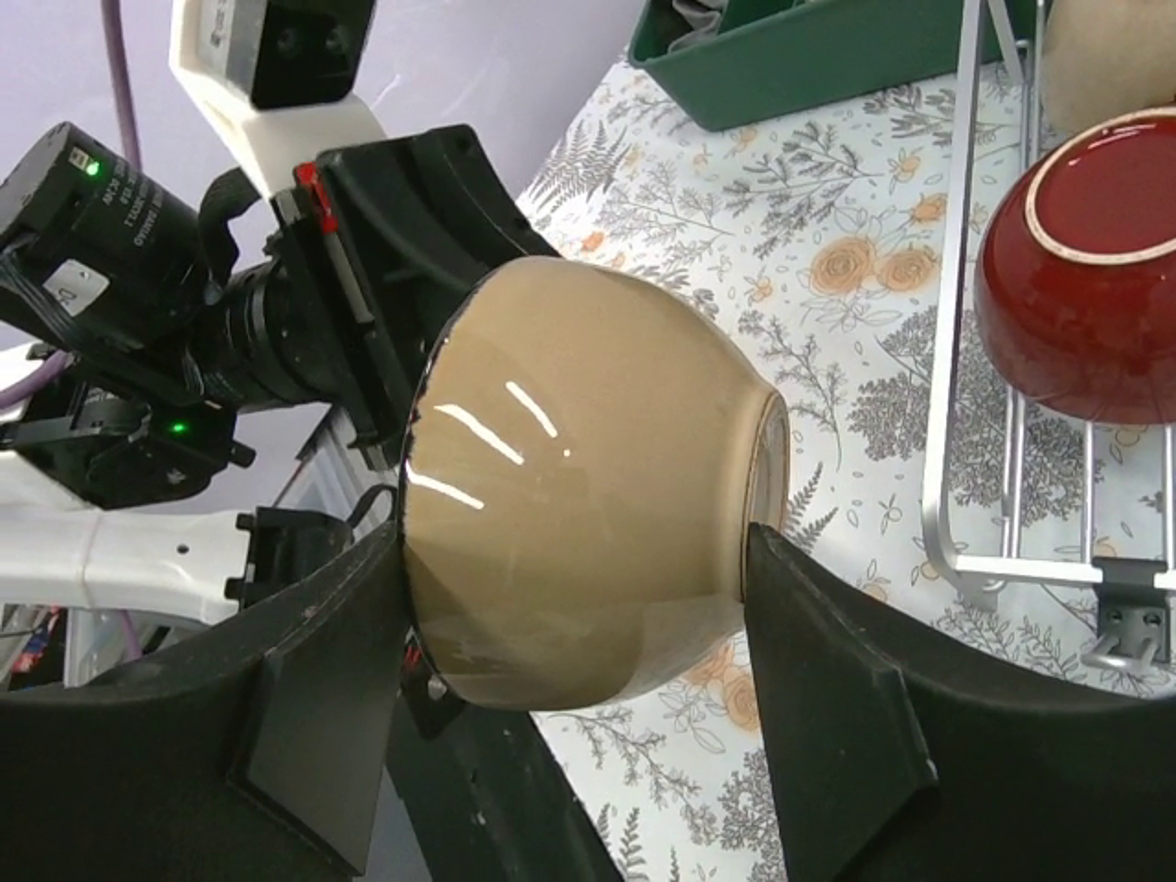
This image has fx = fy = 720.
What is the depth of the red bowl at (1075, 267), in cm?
25.1
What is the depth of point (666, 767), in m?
0.382
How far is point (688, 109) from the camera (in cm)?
52.9
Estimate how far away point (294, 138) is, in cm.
21.6
